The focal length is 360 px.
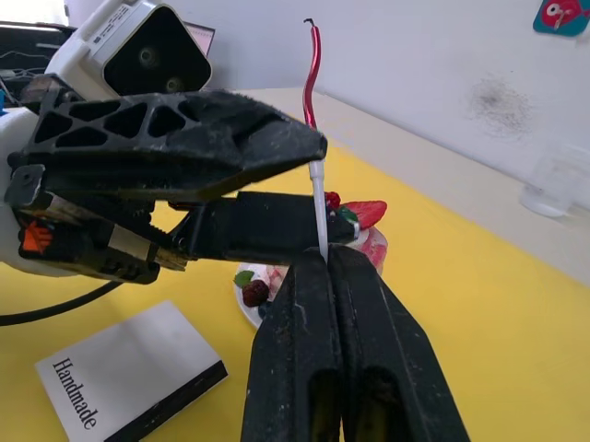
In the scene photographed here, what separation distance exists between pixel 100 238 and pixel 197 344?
0.454 ft

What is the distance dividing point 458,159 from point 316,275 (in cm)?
67.6

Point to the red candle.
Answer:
[313, 64]

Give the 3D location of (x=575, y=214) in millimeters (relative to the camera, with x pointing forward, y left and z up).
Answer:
(552, -437, 9)

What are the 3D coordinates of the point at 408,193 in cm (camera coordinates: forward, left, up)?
(47.9, -15.0, 3.5)

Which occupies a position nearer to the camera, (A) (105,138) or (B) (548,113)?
(A) (105,138)

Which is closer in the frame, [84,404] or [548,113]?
[84,404]

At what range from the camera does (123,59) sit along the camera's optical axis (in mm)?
141

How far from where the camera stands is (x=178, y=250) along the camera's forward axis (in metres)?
0.15

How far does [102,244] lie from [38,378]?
0.14m

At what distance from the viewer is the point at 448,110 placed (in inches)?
27.46

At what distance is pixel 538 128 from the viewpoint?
0.59 metres

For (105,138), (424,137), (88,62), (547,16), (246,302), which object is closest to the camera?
(105,138)

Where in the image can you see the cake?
[364,235]

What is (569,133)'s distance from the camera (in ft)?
1.86

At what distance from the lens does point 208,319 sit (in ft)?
0.83

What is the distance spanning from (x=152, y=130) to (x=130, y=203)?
4.9cm

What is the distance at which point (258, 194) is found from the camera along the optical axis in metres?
0.14

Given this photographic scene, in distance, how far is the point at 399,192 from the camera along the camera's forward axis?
0.48 metres
